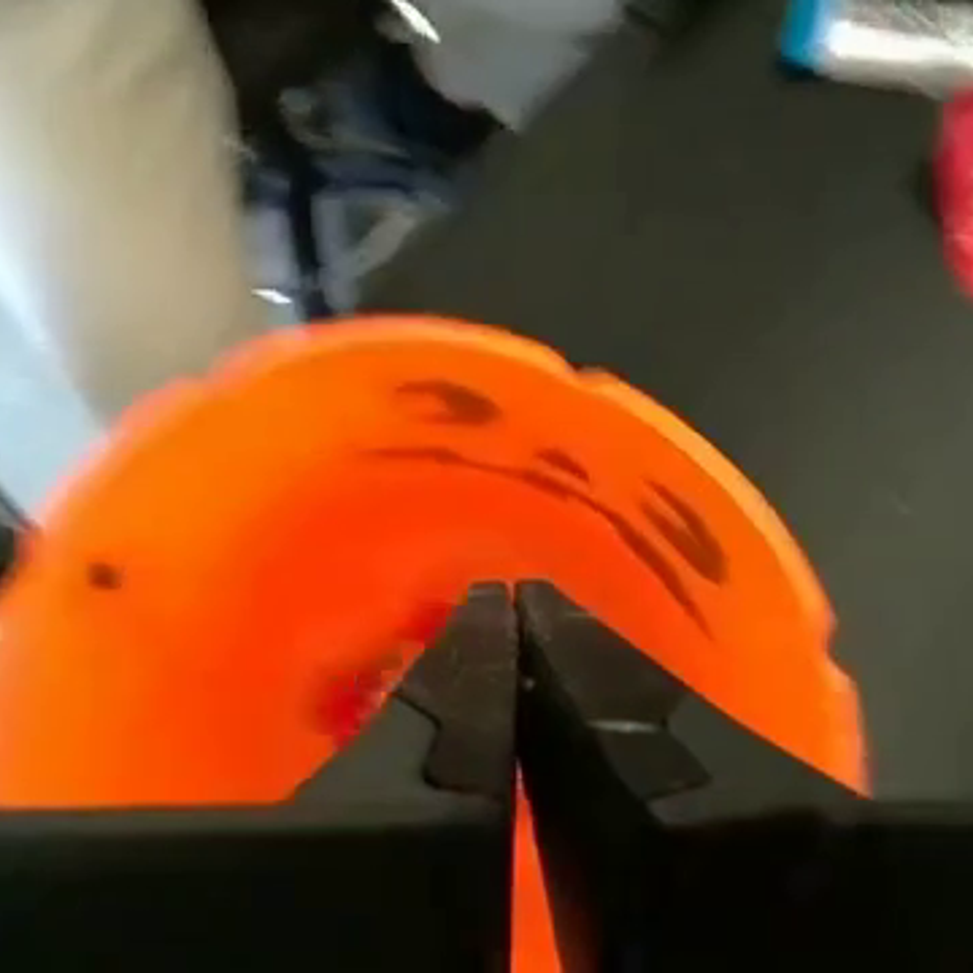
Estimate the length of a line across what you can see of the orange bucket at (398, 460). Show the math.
Actual span: about 16.1 cm
Edge pixels: (16, 569), (794, 547)
Apparent span = sqrt((794 - 16)^2 + (569 - 547)^2) = 778 px
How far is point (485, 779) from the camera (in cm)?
6.2
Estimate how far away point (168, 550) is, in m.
0.219
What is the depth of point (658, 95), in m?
0.321
